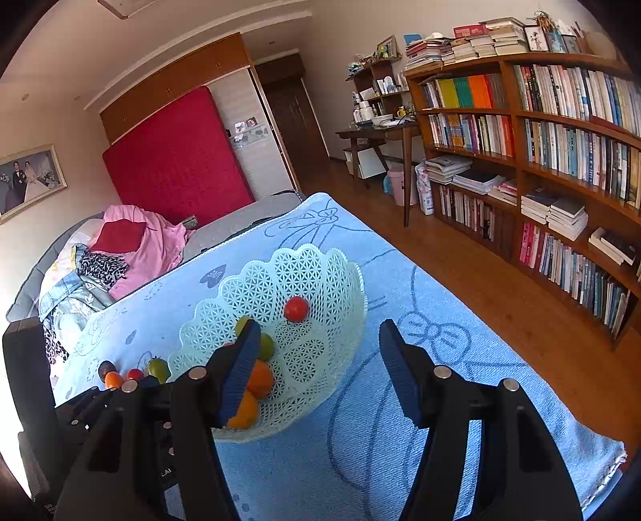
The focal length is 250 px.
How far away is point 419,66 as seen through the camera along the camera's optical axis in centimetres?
104.2

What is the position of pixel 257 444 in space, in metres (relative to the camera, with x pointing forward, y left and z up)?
(0.164, 0.051, -0.154)

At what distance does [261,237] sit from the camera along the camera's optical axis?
516 mm

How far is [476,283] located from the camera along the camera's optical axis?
111.2 centimetres

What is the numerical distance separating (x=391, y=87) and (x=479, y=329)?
6.909 feet

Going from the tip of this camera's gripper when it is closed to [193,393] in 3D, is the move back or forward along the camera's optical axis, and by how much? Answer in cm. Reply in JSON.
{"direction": "back", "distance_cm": 6.6}

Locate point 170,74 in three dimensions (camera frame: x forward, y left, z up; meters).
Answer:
(2.205, 2.057, 2.627)

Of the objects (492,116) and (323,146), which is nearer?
(492,116)

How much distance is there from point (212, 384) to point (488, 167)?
5.682 feet

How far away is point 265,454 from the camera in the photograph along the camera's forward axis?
6.04 inches

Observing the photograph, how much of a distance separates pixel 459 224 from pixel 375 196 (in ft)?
3.791

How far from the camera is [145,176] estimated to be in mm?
2554

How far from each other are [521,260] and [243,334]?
1.502 m

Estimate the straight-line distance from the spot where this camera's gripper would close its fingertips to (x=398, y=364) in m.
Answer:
0.052

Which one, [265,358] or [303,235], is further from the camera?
[303,235]

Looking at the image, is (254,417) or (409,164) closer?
(254,417)

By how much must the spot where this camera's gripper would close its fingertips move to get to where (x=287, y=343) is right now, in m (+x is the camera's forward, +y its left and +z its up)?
(0.115, 0.033, -0.047)

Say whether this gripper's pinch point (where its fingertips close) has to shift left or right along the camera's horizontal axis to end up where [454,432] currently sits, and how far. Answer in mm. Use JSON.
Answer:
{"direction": "right", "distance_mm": 36}

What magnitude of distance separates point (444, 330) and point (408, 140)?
5.391 ft

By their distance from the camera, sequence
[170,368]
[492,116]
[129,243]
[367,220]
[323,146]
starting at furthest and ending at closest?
[323,146] > [367,220] > [129,243] > [492,116] > [170,368]

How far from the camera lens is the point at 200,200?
9.303ft

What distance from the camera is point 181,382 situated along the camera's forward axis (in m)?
0.068

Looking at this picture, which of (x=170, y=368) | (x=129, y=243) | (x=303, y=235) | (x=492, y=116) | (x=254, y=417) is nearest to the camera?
(x=254, y=417)

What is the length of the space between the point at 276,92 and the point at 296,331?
18.675 feet

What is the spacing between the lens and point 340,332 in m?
0.216

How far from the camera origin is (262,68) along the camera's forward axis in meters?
3.656

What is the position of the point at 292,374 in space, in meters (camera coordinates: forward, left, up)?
(0.211, 0.023, -0.103)
